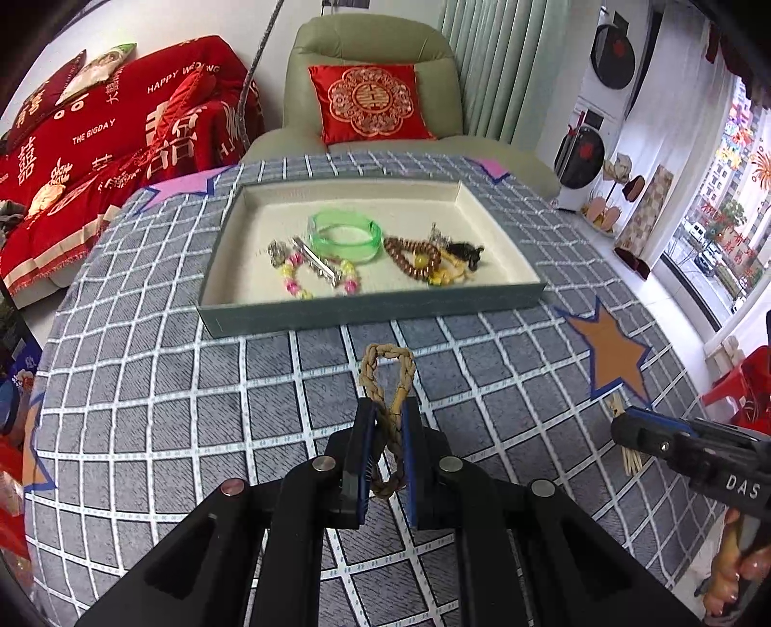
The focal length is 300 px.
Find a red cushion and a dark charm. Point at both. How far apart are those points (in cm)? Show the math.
Red cushion: pixel (365, 101), depth ≈ 80.8 cm
Dark charm: pixel (464, 251), depth ≈ 28.1 cm
Difference in the image plane ≈ 73.4 cm
Depth difference = 80.8 - 28.1 = 52.7 cm
Distance = √(difference in the image plane² + depth difference²) = √(73.4² + 52.7²) = 90.4 cm
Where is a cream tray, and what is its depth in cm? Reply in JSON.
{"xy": [245, 275], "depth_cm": 24.4}
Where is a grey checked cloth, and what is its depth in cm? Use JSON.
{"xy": [153, 412], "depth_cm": 15.7}
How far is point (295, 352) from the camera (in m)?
0.206
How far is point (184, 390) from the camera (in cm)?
17.1
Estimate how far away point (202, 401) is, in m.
0.170
